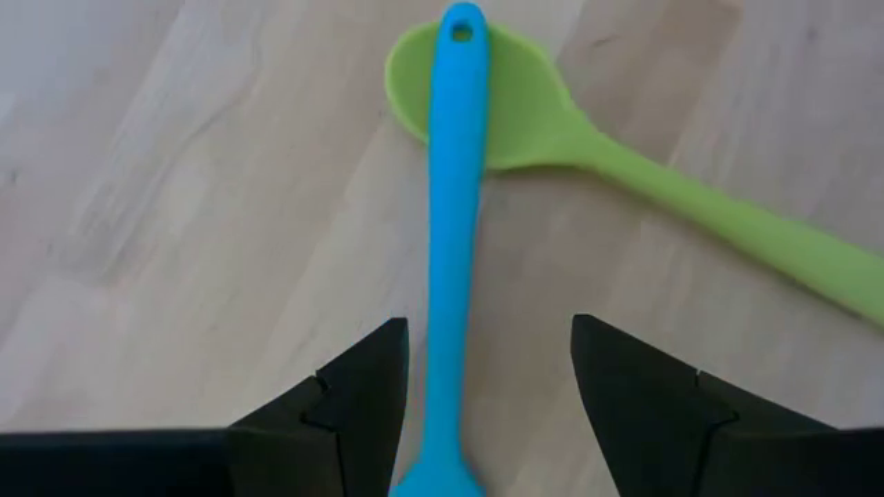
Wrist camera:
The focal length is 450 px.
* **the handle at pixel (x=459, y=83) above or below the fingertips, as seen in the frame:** above
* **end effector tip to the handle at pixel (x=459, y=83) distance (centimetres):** 7.5
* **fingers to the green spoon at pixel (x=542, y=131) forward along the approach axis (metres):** 0.046
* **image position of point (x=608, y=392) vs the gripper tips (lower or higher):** lower
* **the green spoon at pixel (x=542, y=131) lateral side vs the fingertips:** right
